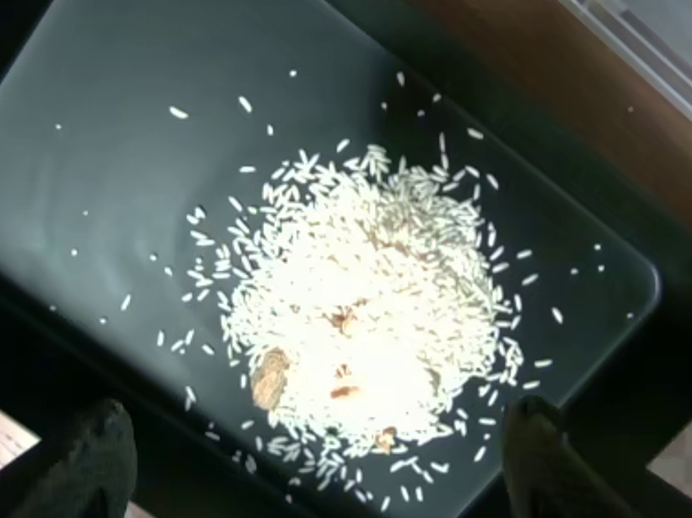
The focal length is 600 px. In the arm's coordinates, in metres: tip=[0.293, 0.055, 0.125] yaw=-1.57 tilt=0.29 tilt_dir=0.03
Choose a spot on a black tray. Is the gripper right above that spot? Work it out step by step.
Black tray: at (183, 22)
Where the gripper would land: (313, 253)
Offset right in the picture ≈ -0.047 m
Offset up in the picture ≈ 0.083 m
Picture right, in the arm's axes = (cos(yaw), sin(yaw)) = (cos(-1.57), sin(-1.57)) = (0.001, -1.000)
Picture up, in the arm's axes = (-sin(yaw), cos(yaw)) = (1.000, 0.001)
Move = offset right × picture right + offset up × picture up = -0.047 × (0.001, -1.000) + 0.083 × (1.000, 0.001) = (0.083, 0.047) m
Target = tip + move = (0.293, 0.055) + (0.083, 0.047) = (0.376, 0.102) m
Distance to move = √(0.083² + 0.047²) = 0.095 m
Lined up (within 0.02 m)? 0.095 ≥ 0.02, so no
